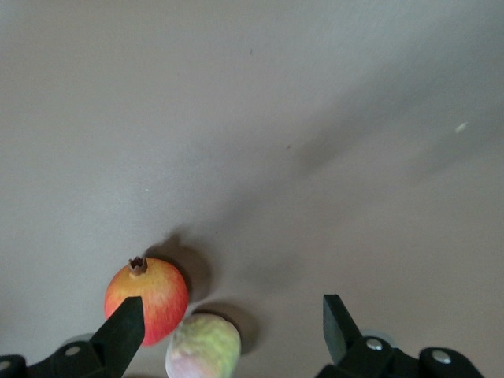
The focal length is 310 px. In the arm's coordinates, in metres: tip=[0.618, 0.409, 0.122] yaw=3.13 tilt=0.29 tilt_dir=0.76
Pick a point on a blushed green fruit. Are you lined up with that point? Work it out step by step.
Blushed green fruit: at (205, 344)
Going straight down, the gripper lands at: (268, 215)
Gap right in the image ≈ -0.053 m
Gap up in the image ≈ -0.120 m
Image right, in the arm's axes = (cos(yaw), sin(yaw)) = (cos(3.13), sin(3.13)) = (-1.000, 0.012)
Image up, in the arm's axes = (-sin(yaw), cos(yaw)) = (-0.012, -1.000)
Move = gap right * image right + gap up * image up = -0.053 * (-1.000, 0.012) + (-0.120) * (-0.012, -1.000) = (0.054, 0.119) m
Goal = tip + move = (0.618, 0.409) + (0.054, 0.119) = (0.672, 0.528) m
Length of the move = sqrt(0.054^2 + 0.119^2) = 0.131 m
Lined up (within 0.02 m)? 0.131 >= 0.02, so no
